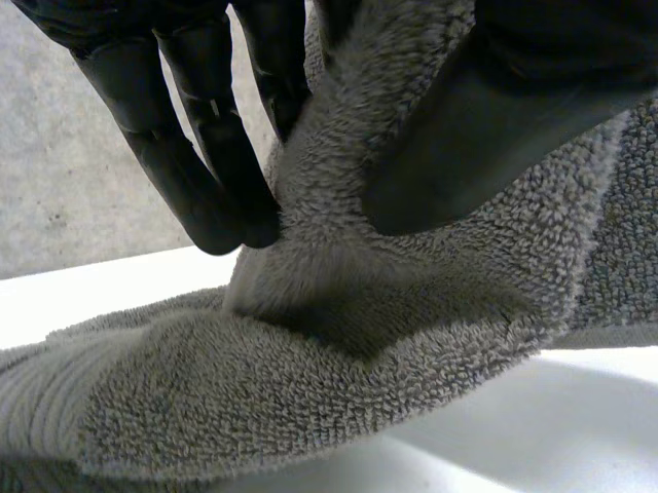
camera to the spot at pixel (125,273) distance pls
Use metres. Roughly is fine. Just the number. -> 0.56
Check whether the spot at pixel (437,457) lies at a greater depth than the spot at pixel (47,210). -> No.
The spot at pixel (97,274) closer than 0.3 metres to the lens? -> No.
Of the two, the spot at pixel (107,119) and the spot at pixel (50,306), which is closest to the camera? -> spot at pixel (50,306)
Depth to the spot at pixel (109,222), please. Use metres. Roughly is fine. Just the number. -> 0.64
